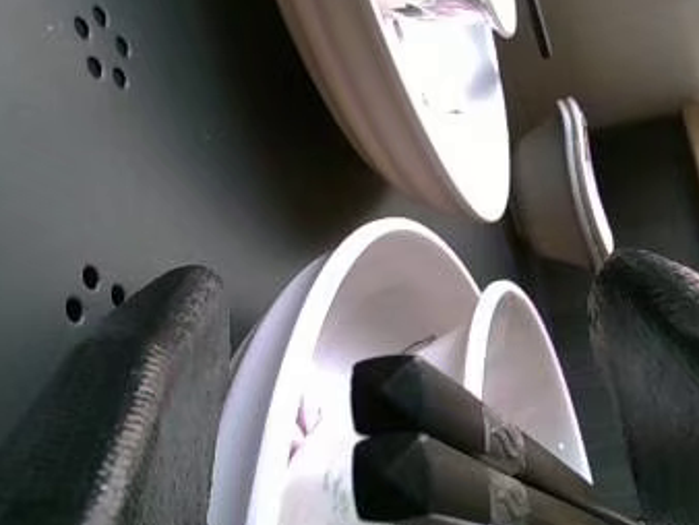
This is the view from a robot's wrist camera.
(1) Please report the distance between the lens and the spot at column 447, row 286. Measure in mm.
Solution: 216 millimetres
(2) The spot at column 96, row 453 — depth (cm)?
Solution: 6.4 centimetres
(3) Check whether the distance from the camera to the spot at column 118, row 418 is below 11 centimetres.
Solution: yep
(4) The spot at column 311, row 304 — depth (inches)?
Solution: 6.1 inches
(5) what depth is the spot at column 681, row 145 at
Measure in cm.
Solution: 81.4 centimetres
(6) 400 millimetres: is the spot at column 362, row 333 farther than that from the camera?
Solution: nope
